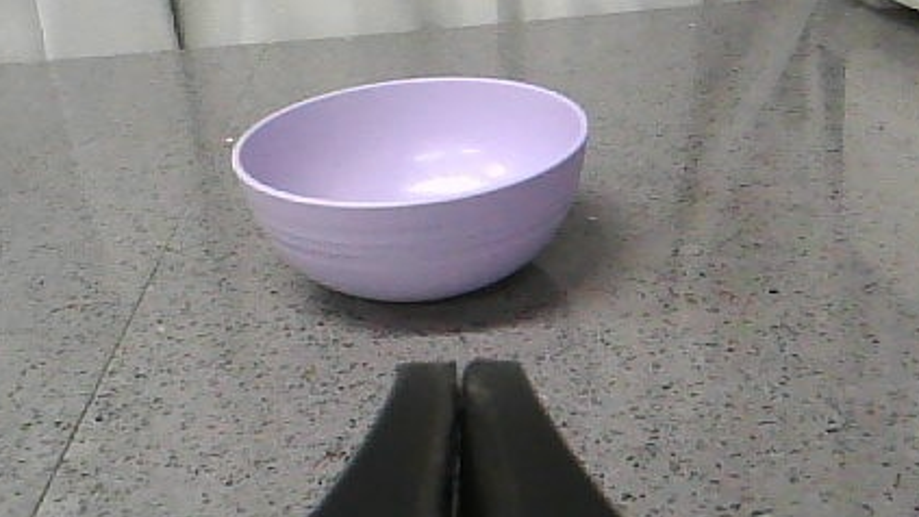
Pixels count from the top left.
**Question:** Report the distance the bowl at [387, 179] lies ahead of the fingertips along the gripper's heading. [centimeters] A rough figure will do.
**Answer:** I'd say 33 cm.

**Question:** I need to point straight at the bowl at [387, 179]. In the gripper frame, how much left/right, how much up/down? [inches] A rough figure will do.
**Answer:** Shift 1 in to the left and 4 in down.

